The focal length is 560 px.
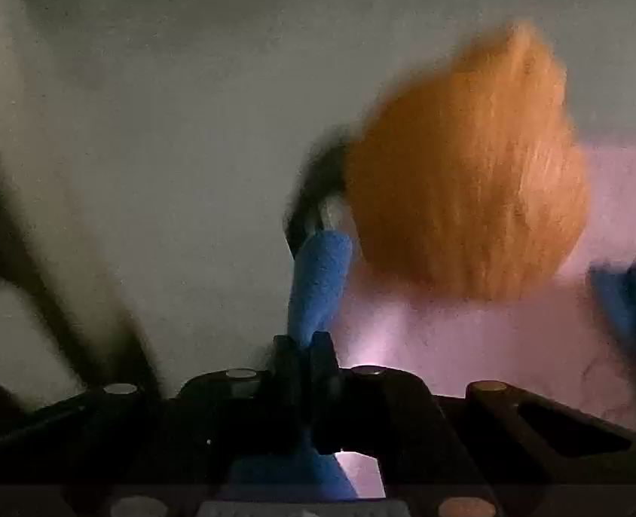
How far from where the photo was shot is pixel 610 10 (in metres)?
1.088

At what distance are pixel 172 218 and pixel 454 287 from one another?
0.803 m

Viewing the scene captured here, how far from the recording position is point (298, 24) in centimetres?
130.2

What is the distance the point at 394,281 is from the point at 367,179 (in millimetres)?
45

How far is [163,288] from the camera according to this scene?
85.5cm

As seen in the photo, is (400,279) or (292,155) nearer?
(400,279)

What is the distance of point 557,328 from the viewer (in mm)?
220

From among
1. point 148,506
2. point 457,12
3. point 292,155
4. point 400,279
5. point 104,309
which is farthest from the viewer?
point 457,12

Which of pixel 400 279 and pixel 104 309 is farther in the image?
pixel 400 279

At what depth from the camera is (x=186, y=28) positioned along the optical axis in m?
1.425

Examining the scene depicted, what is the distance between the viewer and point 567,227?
0.658ft

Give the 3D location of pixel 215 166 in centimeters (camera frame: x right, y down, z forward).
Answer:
(-18.9, -16.7, 101.3)

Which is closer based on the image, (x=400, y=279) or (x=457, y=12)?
(x=400, y=279)

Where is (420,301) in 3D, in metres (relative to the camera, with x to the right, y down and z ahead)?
(0.045, 0.019, 0.243)

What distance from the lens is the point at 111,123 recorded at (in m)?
1.197

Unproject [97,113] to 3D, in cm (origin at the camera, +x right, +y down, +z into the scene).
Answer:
(-53.1, -34.3, 124.4)

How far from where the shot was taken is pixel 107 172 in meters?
1.084

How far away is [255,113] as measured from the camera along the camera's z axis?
1094 millimetres

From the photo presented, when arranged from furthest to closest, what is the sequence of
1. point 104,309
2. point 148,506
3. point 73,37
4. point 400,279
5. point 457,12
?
point 73,37
point 457,12
point 400,279
point 104,309
point 148,506

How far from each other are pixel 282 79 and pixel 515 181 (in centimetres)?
103.4

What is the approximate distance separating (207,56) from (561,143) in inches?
48.70

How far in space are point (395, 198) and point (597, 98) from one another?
2.943 ft

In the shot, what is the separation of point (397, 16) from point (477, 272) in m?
1.180
